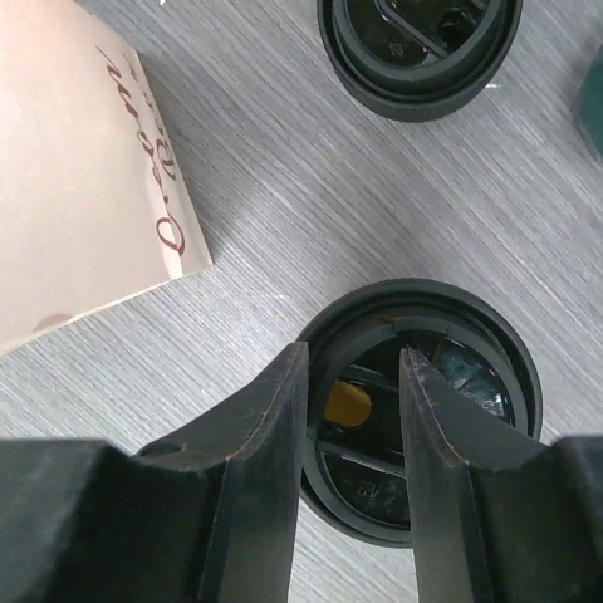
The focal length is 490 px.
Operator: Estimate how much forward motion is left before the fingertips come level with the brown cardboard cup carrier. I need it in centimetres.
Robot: 2.4cm
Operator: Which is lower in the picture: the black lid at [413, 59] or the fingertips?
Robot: the fingertips
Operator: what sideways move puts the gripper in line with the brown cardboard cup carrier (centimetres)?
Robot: left: 7.8cm
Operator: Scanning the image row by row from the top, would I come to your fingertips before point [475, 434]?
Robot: yes
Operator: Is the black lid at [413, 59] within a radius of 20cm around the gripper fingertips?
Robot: yes
